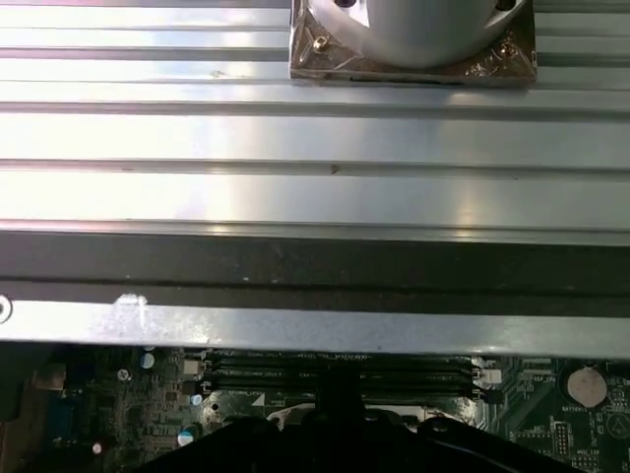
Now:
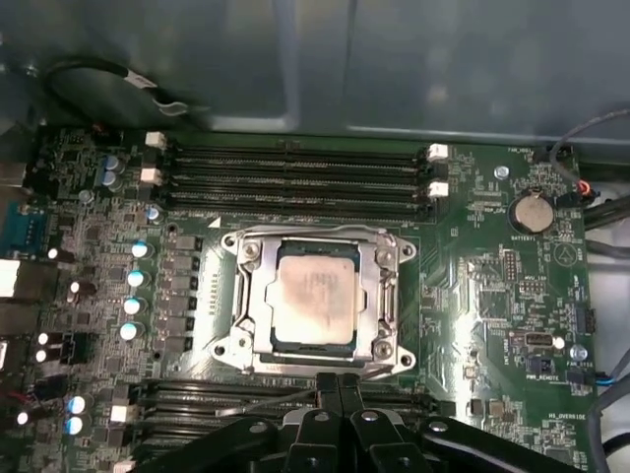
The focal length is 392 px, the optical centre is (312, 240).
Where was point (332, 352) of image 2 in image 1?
out of view
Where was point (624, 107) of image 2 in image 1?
out of view
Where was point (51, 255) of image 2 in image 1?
[96, 451]
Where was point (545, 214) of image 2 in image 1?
[598, 388]
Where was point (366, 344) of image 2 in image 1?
out of view
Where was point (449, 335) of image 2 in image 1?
out of view
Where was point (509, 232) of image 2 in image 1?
[560, 402]
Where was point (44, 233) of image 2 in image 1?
[84, 413]
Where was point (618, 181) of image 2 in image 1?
out of view
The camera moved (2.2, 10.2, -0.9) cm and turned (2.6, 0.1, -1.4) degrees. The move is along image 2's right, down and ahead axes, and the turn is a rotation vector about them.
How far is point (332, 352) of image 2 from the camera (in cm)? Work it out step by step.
In image 1: out of view, so can't triangulate
Depth ~ 19.3 cm
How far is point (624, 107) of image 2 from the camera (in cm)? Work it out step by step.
In image 1: out of view, so can't triangulate
Depth ~ 18.0 cm
